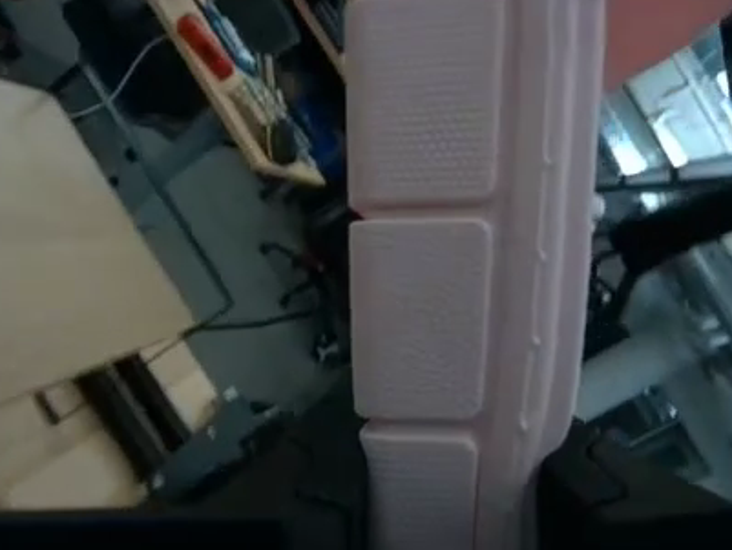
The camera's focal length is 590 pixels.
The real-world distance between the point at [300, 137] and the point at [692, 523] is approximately 211.3 centimeters.
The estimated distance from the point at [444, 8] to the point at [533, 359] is 4.1 centimeters.
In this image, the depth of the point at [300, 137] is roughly 208.0 centimeters.
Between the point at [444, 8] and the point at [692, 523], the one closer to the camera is the point at [692, 523].
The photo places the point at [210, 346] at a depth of 245.7 centimeters.
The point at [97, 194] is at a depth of 41.0 centimeters.
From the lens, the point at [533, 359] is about 7.0 centimeters away.
